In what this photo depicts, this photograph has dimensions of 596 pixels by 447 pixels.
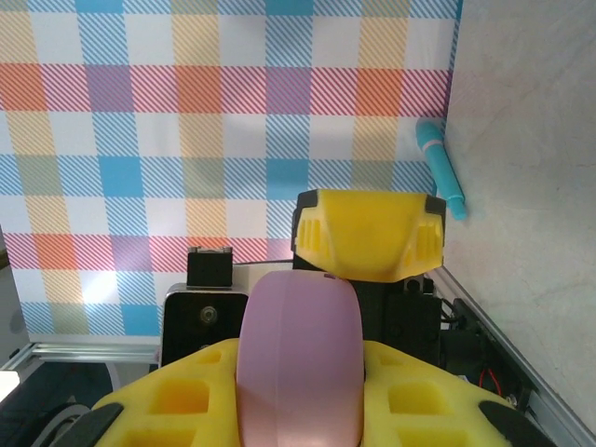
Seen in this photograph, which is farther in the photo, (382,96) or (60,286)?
(60,286)

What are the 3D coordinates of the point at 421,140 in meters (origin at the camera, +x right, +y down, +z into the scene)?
(0.243, -0.161, 0.694)

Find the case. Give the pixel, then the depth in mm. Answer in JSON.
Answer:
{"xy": [298, 363], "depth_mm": 73}

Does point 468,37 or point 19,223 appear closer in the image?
point 468,37

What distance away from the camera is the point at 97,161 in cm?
75.7

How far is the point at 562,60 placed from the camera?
37.7cm

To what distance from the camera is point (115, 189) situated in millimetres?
776

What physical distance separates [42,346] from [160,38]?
2.558 ft

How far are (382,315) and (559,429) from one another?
0.116m

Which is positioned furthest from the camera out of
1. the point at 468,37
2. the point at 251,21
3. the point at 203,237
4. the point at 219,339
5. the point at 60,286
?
the point at 60,286

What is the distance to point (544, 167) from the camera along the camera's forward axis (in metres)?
0.401

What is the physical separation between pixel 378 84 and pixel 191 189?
0.432m

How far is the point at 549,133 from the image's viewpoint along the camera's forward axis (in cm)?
39.3

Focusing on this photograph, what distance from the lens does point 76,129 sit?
2.420 ft

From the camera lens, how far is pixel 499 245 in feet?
1.597

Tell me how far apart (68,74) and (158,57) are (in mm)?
184

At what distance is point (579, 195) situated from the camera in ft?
1.149

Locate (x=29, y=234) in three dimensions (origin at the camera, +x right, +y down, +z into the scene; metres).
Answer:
(-0.596, 0.021, 0.818)
